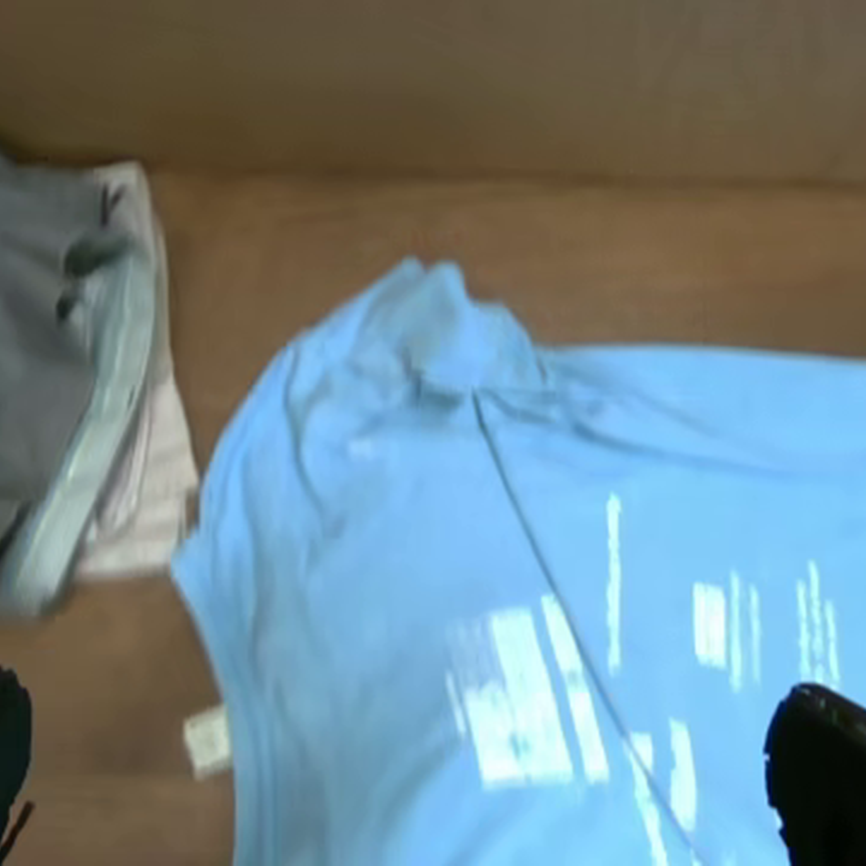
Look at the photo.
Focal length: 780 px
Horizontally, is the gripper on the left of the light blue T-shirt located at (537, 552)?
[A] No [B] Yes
[B]
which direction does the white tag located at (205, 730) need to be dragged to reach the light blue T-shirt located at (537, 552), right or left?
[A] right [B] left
[A]
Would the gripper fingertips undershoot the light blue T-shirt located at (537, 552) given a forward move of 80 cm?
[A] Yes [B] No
[B]
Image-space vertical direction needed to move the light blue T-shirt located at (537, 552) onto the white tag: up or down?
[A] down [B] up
[A]
